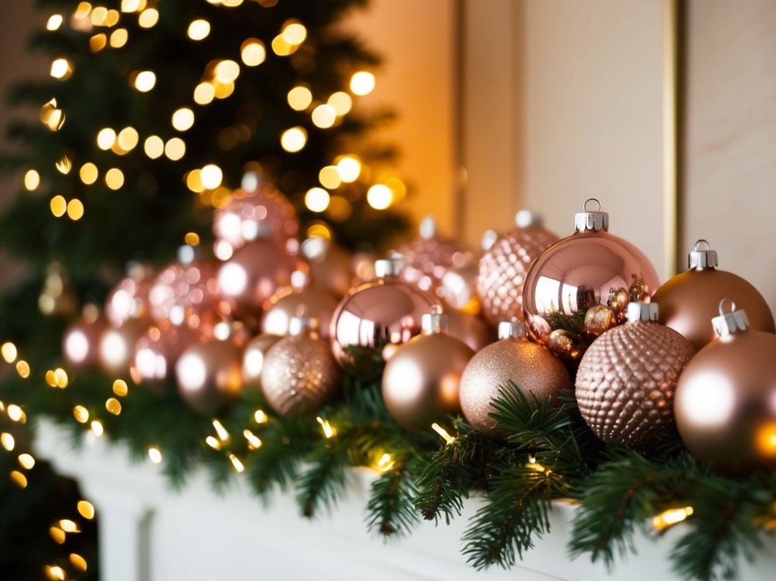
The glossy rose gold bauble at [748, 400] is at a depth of 63.9 centimeters.
